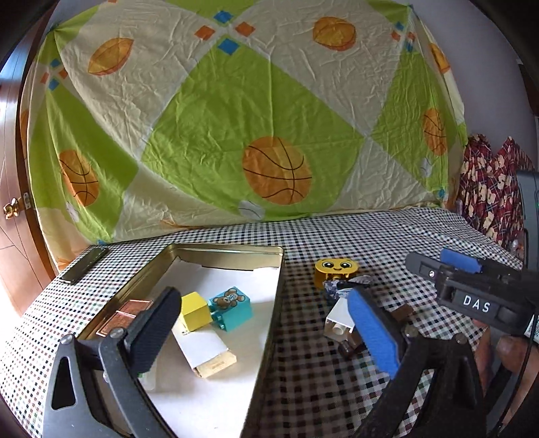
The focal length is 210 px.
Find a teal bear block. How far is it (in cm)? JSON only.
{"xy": [231, 308], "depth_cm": 20.8}
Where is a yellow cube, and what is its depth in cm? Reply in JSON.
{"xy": [194, 310], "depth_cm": 18.2}
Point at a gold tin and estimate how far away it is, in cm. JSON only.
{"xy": [232, 251], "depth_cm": 31.4}
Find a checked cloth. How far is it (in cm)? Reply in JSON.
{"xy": [337, 236], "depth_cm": 42.0}
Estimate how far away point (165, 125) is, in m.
0.360
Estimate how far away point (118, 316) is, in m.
0.172
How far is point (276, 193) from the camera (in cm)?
45.8
